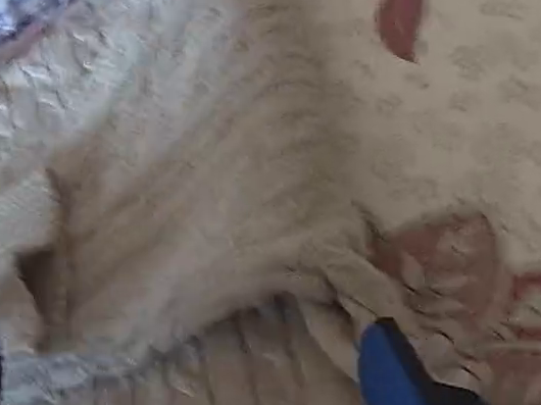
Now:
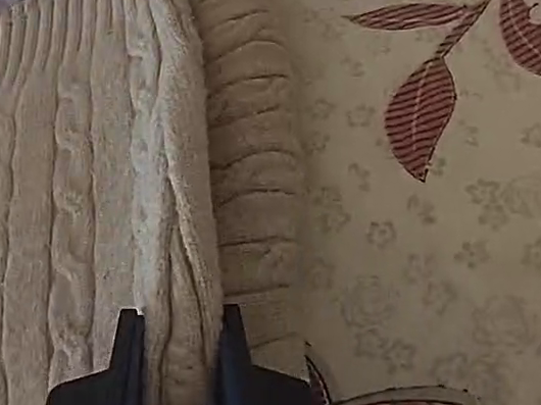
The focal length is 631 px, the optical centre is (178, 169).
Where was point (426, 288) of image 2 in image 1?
[432, 134]
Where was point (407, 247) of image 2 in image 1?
[411, 109]
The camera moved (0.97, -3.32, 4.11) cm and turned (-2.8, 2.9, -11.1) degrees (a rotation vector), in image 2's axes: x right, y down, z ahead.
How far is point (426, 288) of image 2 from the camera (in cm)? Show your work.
In image 1: (432, 134)
Lens distortion: too large to triangulate
Estimated depth ~ 13.9 cm
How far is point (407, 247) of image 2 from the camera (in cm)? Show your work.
In image 1: (411, 109)
Lens distortion: too large to triangulate
Estimated depth ~ 14.6 cm
